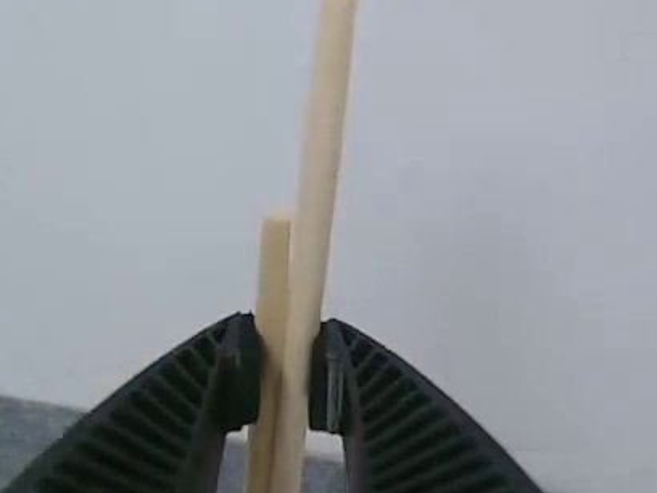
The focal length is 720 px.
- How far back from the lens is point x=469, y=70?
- 12.8 in
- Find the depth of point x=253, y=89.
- 13.5 in
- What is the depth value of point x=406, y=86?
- 13.1 in
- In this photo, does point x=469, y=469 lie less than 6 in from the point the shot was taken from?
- yes
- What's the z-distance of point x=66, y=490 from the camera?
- 3.4 in
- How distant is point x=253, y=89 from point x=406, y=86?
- 2.9 in
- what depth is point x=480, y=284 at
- 15.8 in
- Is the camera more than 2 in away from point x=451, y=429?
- yes
